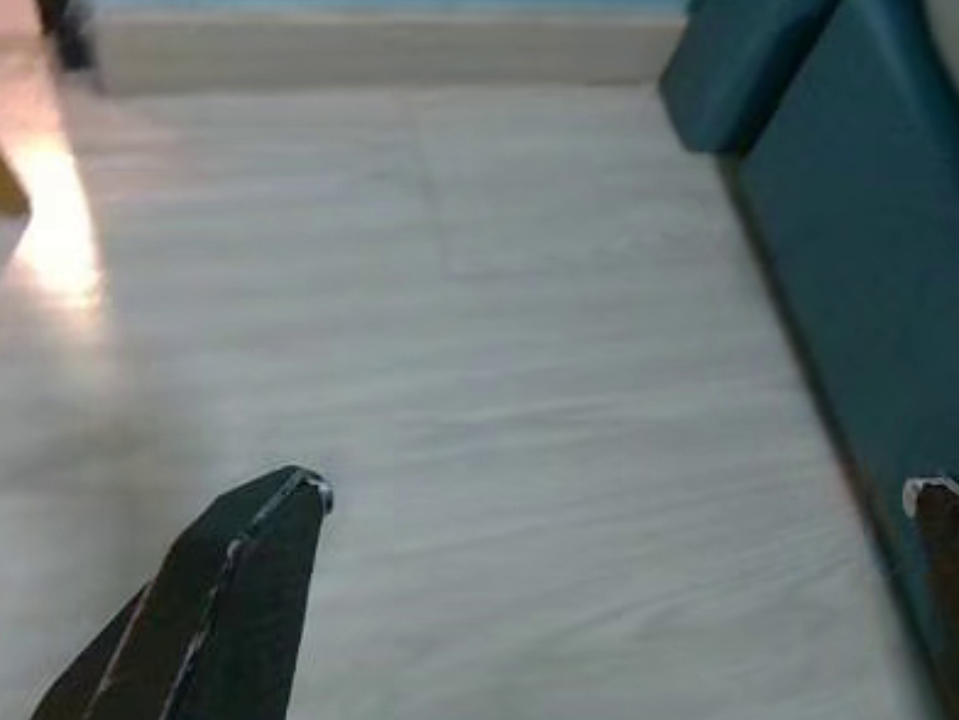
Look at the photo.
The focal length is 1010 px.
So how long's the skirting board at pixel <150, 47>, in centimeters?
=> 46.9
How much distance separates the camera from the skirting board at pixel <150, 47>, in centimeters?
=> 75.2
